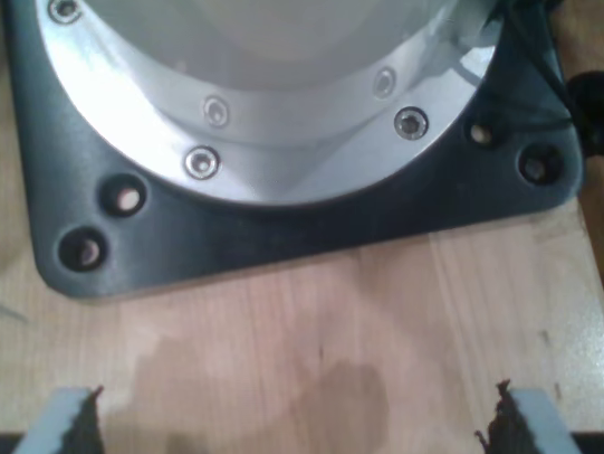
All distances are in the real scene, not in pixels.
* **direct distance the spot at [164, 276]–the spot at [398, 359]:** 2.6 inches
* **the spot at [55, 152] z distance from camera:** 7.1 inches
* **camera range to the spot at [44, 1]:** 7.0 inches
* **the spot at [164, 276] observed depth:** 7.0 inches
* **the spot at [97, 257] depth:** 7.1 inches
